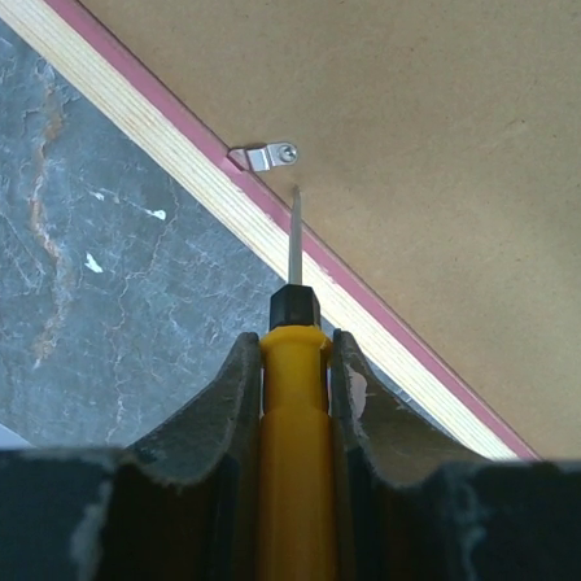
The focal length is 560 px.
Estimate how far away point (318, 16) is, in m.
0.151
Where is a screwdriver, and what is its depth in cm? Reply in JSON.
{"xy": [295, 555], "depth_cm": 8.7}
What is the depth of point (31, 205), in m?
0.228
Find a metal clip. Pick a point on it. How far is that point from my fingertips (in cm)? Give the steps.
Where the fingertips would meet: at (298, 341), depth ~ 14.9 cm
Metal clip: at (257, 158), depth ~ 18.5 cm
Forward = object depth - fingertip depth = 18.5 - 14.9 = 3.6 cm
Right of the fingertips ~ -1.4 cm
Down from the fingertips ~ -5.6 cm
Straight-line distance = sqrt(forward**2 + right**2 + down**2) = sqrt(3.6**2 + (-1.4)**2 + (-5.6)**2) = 6.8 cm
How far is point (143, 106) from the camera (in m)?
0.180
